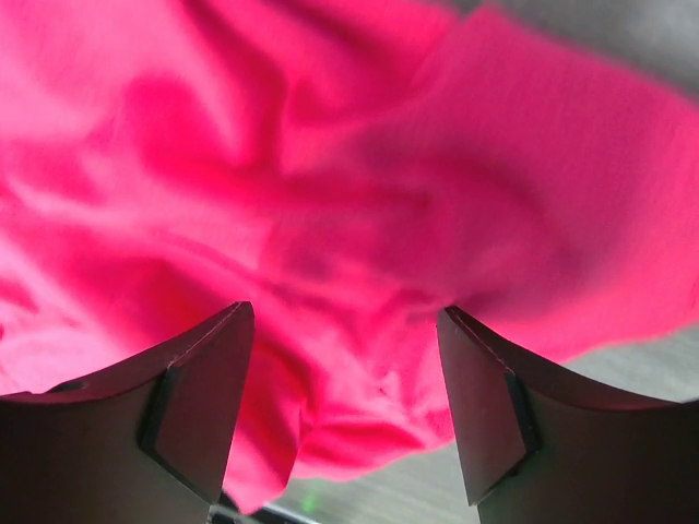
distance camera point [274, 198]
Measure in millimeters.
About 137 mm
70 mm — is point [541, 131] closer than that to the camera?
No
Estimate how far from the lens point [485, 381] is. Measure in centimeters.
About 9.8 cm
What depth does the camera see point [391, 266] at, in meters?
About 0.144 m
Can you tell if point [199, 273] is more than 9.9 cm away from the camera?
Yes
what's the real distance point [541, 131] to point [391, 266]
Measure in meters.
About 0.060 m
